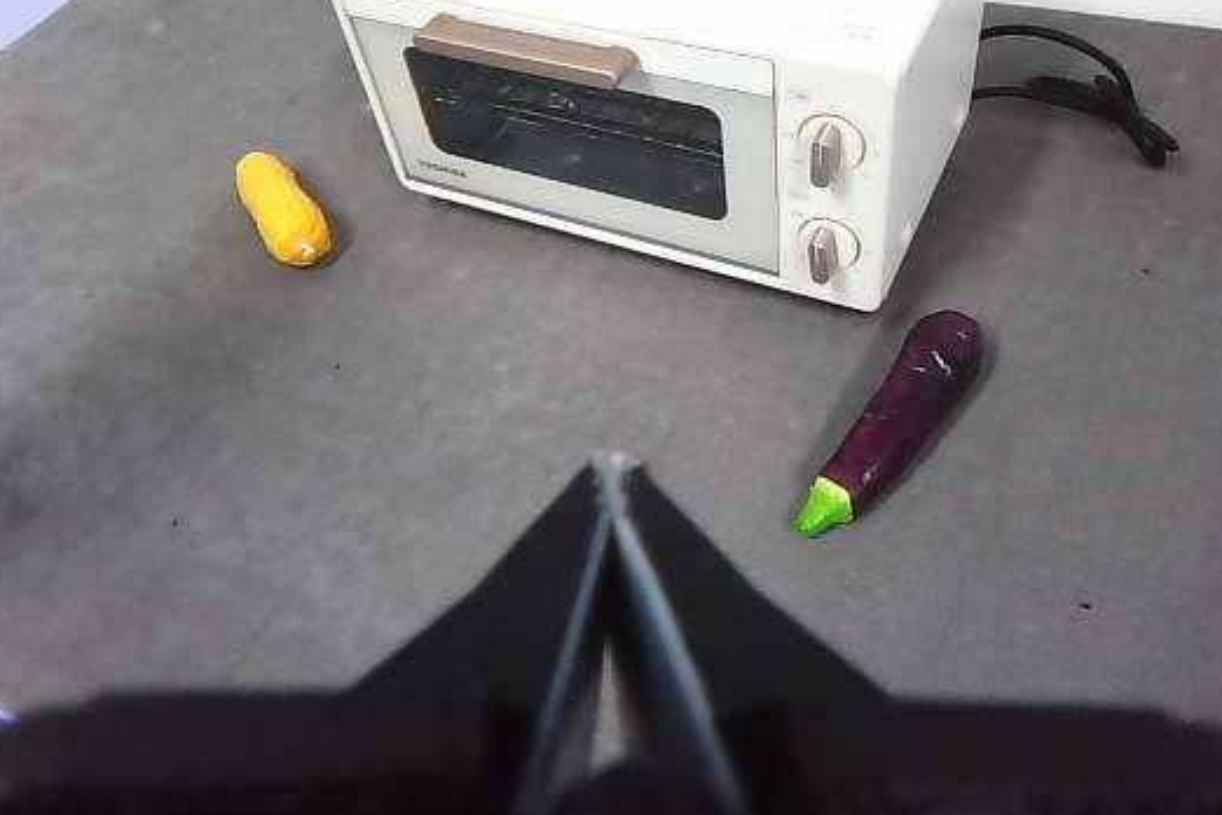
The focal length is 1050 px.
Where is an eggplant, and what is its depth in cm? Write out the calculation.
Pixel: (937, 364)
Edge pixels: (863, 411), (919, 446)
Span in the image = sqrt((919 - 863)**2 + (446 - 411)**2) = 66 px
Physical span ~ 3.6 cm
Distance = focal length * physical span / span in the image = 1050 * 3.6 / 66 = 57.3 cm
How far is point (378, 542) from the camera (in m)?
0.600
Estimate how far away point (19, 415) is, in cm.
69.2
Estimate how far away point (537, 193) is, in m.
0.714
